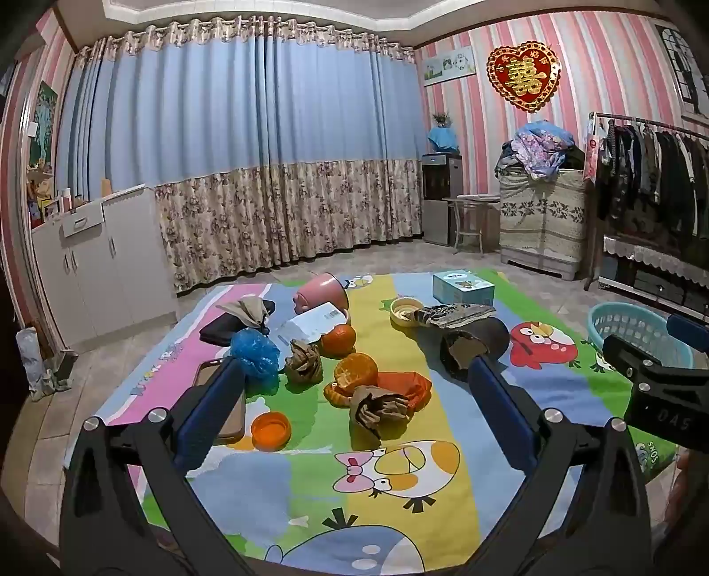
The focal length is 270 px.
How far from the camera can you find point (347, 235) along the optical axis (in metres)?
2.842

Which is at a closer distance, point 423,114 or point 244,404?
point 244,404

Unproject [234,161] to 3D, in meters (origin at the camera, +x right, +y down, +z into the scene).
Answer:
(-1.023, -1.021, 2.018)

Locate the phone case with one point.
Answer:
(235, 414)

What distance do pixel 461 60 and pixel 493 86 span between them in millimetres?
536

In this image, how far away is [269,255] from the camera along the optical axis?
2.428 meters

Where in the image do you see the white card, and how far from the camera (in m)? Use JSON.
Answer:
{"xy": [309, 324], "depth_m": 0.381}

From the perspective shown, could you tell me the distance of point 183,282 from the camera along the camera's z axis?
1996 millimetres

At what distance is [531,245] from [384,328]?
2065mm

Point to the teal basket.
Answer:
[639, 329]

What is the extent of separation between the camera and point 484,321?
304 mm

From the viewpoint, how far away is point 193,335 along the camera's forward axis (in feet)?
1.393

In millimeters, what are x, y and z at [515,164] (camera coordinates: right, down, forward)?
(1304, -954, 1795)

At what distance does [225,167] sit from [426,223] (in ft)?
7.318

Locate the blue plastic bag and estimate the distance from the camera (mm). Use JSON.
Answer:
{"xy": [255, 354], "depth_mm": 299}

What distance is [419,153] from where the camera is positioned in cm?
299.1

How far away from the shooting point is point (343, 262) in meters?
2.546

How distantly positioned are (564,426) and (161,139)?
255.9 centimetres

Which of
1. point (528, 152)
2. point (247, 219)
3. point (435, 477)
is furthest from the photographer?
point (247, 219)

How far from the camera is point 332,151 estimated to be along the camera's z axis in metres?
2.487

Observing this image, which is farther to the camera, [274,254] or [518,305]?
[274,254]
